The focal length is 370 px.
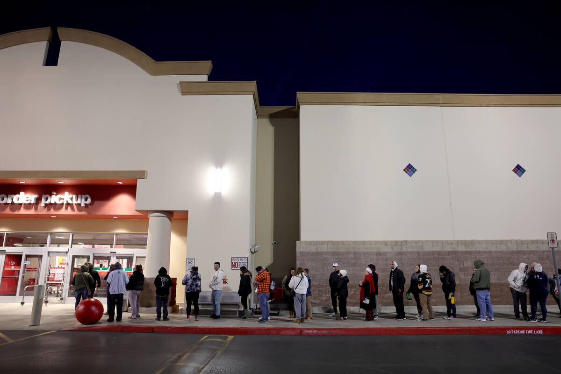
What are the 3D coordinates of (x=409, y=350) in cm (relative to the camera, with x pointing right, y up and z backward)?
(277, -351, -801)

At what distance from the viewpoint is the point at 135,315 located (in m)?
12.6

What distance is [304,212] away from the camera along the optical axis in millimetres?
15570

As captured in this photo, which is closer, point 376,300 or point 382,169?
point 376,300

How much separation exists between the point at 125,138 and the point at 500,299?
16714 millimetres

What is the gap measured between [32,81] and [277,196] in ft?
39.1

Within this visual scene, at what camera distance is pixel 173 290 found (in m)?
15.0

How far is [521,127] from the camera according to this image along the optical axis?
16656 millimetres

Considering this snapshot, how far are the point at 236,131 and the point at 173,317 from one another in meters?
7.73

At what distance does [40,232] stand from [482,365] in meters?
19.1

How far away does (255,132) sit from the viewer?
17.7 metres

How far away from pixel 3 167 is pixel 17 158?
65 cm

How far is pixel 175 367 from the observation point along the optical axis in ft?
21.3

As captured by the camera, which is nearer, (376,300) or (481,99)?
(376,300)

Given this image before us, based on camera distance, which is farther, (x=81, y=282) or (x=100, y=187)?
(x=100, y=187)

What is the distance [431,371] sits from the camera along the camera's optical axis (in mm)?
6277

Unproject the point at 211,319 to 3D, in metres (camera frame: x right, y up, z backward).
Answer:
(-2.36, -4.53, -12.77)

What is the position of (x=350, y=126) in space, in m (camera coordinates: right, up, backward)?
(3.10, 2.67, -16.45)

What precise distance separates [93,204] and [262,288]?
29.2 ft

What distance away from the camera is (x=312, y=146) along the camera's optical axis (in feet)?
53.3

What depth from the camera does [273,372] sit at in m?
6.18
